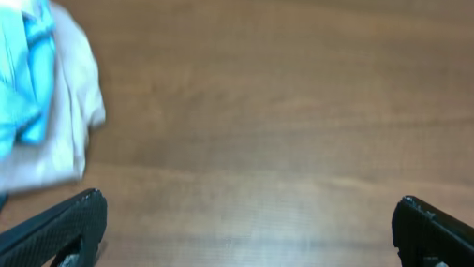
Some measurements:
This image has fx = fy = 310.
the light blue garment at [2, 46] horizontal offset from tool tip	Left 215 mm.
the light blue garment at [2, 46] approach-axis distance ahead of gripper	182 mm.
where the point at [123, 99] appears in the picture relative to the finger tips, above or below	Above.
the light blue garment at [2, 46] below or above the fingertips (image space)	Above.
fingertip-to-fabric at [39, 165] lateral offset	Left 204 mm.
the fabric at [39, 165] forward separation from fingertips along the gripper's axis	161 mm.
